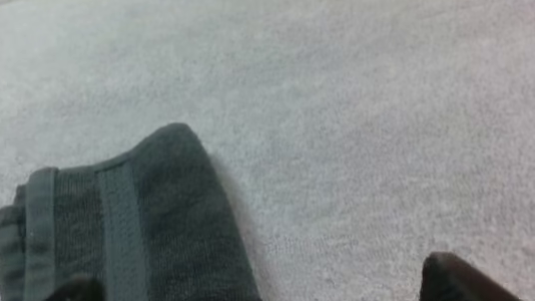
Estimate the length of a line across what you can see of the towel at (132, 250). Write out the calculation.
Physical size ≈ 13.8 cm
Edge pixels: (1, 296), (233, 216)
Size in the image = √((233 - 1)² + (296 - 216)²) = 245 px
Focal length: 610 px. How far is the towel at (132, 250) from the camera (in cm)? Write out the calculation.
Depth = focal length × physical size / size in the image = 610 × 13.8 / 245 = 34.4 cm
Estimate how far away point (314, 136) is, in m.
0.392
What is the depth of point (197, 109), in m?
0.426
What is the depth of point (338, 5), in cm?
47.0
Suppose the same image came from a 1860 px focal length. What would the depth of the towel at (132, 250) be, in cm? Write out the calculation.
Depth = focal length × physical size / size in the image = 1860 × 13.8 / 245 = 104.8 cm
